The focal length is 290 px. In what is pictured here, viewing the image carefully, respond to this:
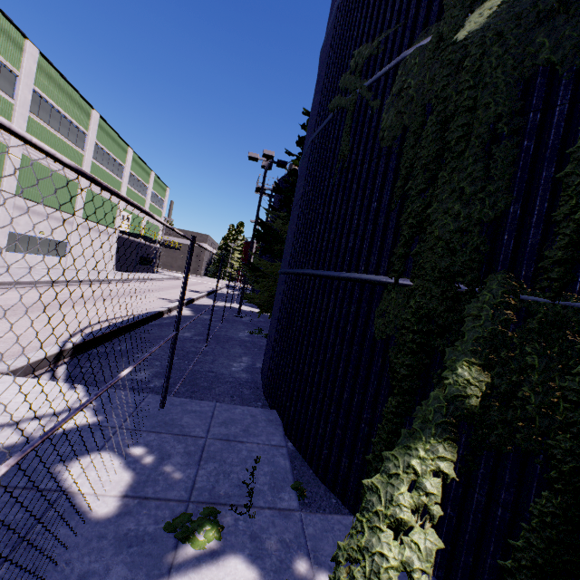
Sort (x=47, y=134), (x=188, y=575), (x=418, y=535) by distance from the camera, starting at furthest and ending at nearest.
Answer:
(x=47, y=134), (x=188, y=575), (x=418, y=535)

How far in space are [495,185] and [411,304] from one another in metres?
1.38

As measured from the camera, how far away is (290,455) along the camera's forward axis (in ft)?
15.1

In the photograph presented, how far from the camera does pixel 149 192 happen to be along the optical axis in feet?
141

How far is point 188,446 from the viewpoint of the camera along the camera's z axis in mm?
4102

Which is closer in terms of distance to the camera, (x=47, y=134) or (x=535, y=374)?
(x=535, y=374)

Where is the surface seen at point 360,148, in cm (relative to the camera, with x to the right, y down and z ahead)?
(110, -223, 456)

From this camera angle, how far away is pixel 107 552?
8.08 ft

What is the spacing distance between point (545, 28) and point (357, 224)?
8.35 ft

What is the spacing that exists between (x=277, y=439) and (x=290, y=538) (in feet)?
5.88

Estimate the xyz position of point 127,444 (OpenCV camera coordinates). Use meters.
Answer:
(-2.18, 2.08, 3.89)

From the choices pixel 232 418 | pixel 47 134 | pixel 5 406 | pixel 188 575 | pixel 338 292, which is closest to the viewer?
pixel 5 406

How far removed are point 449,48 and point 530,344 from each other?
333cm

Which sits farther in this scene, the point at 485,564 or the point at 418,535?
the point at 485,564

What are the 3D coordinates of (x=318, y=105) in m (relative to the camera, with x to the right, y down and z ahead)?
(0.66, -4.25, 6.68)

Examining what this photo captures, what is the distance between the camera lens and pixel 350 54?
5.31 m

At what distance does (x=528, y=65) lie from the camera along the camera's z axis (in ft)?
8.86

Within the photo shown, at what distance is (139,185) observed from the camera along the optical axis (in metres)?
39.8

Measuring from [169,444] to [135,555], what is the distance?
1.62 meters

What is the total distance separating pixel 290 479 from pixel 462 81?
5156 millimetres

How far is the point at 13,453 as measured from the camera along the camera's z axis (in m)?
3.35

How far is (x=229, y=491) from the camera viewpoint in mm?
3408

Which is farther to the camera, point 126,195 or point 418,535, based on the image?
point 126,195
